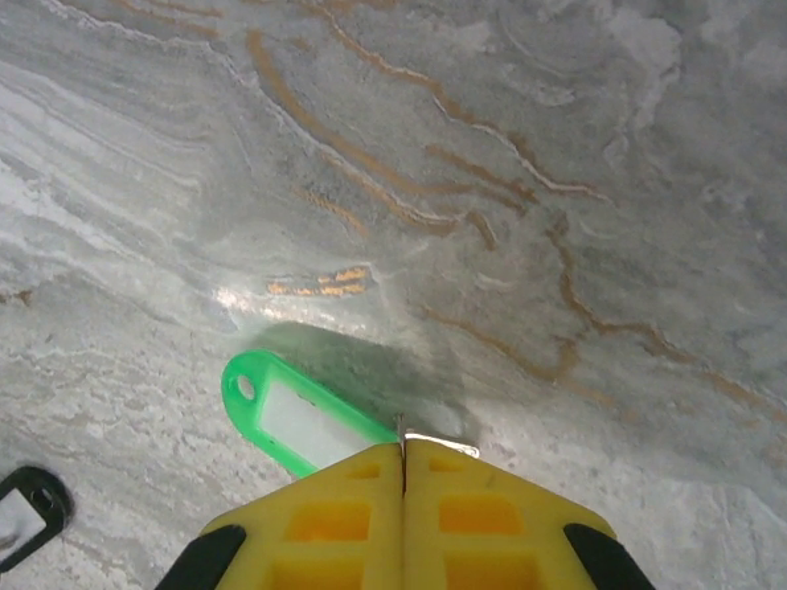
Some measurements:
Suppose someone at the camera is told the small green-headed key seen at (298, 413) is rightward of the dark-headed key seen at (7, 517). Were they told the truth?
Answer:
yes
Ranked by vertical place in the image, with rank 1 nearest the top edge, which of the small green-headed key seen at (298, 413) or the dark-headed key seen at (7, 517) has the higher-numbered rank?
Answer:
the dark-headed key
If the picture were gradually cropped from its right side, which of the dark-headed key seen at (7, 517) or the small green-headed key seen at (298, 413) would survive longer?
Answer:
the dark-headed key
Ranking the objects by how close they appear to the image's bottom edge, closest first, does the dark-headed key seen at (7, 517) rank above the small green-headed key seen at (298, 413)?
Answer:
yes
